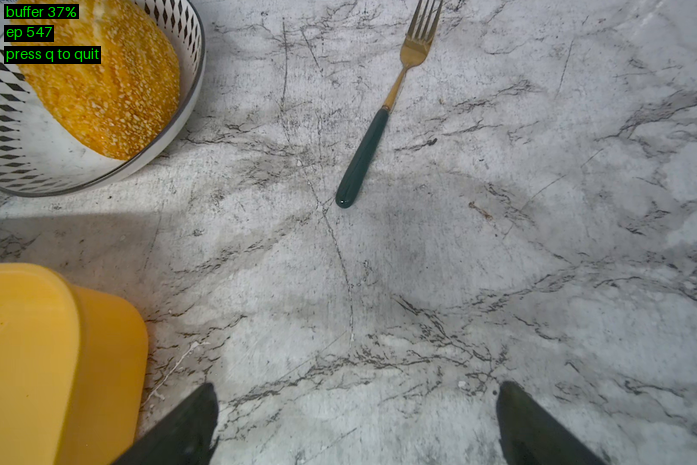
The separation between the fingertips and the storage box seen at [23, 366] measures 10.4 inches.
